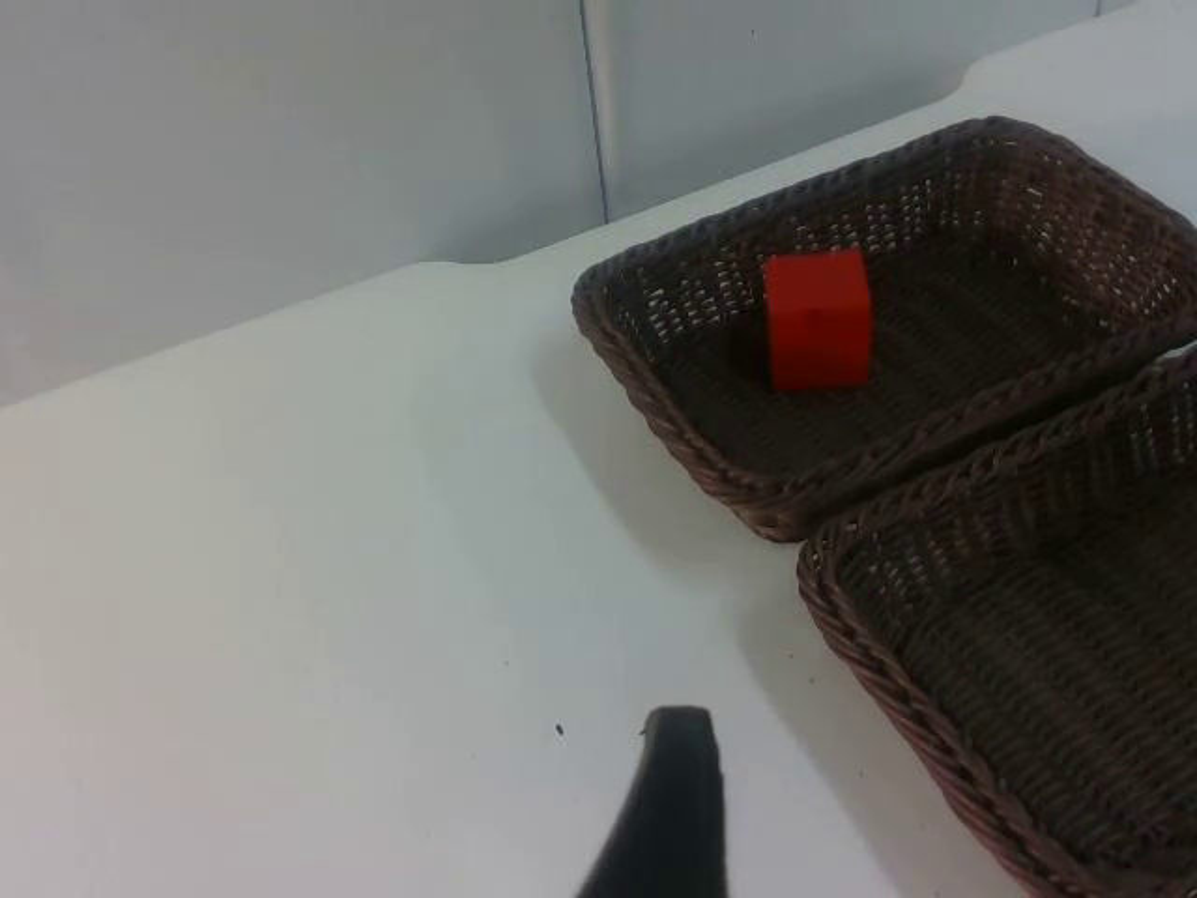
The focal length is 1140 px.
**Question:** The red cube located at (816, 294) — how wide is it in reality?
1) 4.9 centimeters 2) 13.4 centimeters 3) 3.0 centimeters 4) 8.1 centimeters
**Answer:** 1

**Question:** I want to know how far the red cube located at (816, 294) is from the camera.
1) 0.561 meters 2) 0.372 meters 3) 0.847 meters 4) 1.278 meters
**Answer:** 1

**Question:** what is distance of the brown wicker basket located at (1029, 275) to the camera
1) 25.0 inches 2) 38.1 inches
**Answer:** 1

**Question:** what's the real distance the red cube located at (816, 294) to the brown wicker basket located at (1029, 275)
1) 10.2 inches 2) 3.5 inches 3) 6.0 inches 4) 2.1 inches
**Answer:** 3

